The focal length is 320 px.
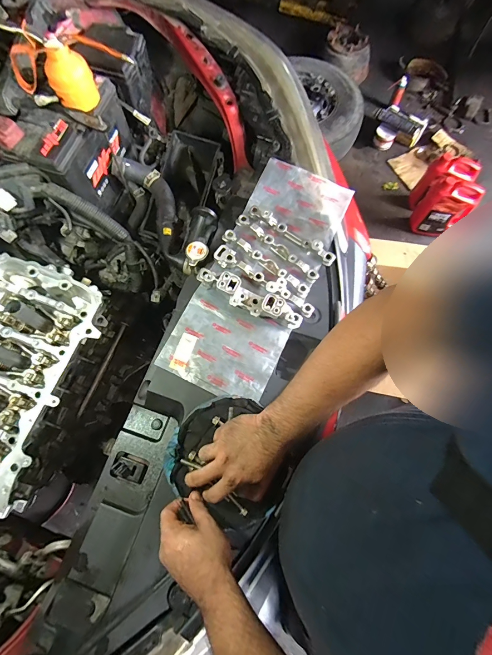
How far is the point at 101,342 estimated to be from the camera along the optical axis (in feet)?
2.58

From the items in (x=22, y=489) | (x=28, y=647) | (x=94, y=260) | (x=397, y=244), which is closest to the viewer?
(x=28, y=647)

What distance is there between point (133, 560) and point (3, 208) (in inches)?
24.76

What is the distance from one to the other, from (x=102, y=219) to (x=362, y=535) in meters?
0.69

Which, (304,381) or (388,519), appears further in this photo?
(304,381)

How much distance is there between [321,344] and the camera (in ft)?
1.30

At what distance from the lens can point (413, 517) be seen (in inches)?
9.61

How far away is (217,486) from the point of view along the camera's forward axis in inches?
16.96

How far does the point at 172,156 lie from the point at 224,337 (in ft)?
1.77

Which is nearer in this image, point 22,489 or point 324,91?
point 22,489

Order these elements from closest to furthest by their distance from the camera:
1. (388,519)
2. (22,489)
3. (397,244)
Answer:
(388,519), (22,489), (397,244)

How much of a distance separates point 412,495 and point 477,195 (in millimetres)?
1745

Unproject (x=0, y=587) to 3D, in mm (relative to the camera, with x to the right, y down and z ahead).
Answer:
(-462, 490, 603)

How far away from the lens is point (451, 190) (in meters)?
1.52

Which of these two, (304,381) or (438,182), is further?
(438,182)

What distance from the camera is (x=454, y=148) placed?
197.0 cm

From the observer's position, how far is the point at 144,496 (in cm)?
50.9

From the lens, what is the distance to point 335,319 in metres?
0.60

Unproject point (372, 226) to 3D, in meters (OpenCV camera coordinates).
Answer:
(0.722, -0.582, 1.836)

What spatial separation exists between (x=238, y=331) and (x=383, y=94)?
2478 millimetres

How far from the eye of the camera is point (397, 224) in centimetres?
179.7

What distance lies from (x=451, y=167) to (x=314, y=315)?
1461 millimetres

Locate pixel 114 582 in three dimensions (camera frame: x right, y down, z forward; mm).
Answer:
(-188, 366, 460)
